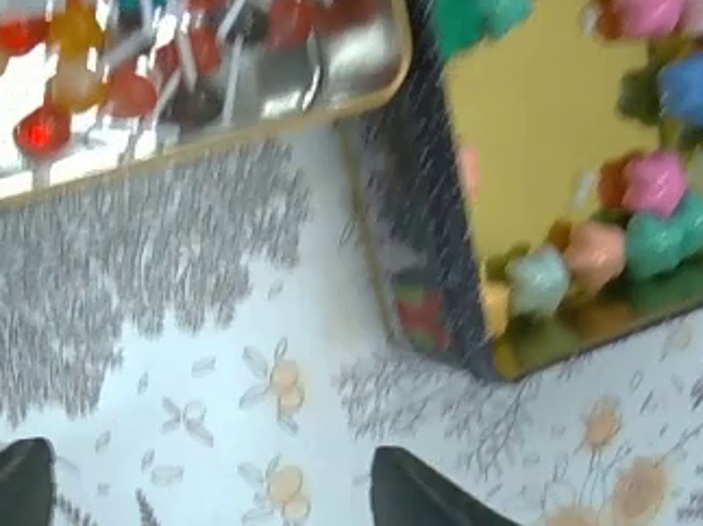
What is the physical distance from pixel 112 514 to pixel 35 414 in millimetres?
40

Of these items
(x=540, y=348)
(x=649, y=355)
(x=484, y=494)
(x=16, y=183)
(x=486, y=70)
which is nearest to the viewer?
(x=16, y=183)

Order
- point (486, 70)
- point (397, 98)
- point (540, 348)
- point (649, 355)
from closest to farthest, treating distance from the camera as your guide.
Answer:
point (397, 98), point (540, 348), point (486, 70), point (649, 355)

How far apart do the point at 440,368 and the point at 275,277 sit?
0.071 meters

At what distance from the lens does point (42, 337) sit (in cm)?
23.2

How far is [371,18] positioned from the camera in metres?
0.232

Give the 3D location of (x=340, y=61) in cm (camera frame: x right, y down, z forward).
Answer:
(-0.4, -5.7, 25.3)

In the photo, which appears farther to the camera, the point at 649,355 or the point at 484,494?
the point at 649,355

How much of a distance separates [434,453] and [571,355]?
0.069 metres

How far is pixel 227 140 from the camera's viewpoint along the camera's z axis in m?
0.218

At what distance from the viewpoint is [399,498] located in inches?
5.19

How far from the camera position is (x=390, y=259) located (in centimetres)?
26.9

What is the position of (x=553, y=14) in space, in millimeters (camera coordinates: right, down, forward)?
(65, -80, 302)

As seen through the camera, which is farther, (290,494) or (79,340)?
(290,494)

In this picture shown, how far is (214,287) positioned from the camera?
0.841 ft

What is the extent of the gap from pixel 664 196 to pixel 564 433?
0.091 metres

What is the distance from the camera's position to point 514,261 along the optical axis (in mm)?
296

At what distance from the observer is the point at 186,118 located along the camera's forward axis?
0.773ft

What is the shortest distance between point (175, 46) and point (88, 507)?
0.443 ft

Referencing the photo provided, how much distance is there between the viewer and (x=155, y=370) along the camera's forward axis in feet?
0.818

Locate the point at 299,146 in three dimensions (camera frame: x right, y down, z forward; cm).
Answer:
(-1.6, -3.5, 26.6)

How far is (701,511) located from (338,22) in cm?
25.8

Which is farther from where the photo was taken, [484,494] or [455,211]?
[484,494]
